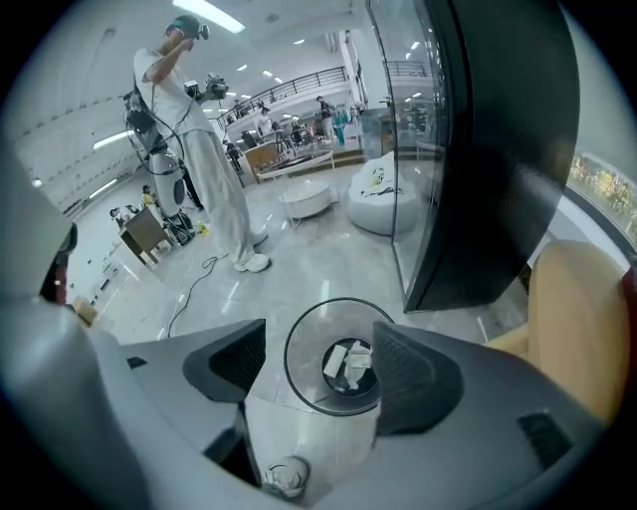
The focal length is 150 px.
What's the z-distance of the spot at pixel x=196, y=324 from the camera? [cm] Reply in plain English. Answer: That's 68.9 cm.
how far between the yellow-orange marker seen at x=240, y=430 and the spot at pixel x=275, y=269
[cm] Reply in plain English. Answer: I can't tell, because I don't see any yellow-orange marker.
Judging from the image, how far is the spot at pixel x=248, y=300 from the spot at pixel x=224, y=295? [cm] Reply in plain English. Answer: Straight line: 21.1 cm.
